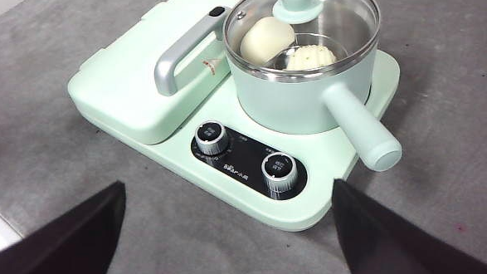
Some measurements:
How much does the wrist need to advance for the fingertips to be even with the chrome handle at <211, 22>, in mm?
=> roughly 344 mm
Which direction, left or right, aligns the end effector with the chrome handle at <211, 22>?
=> left
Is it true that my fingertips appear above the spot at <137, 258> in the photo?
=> yes
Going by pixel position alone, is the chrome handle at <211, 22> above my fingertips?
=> yes
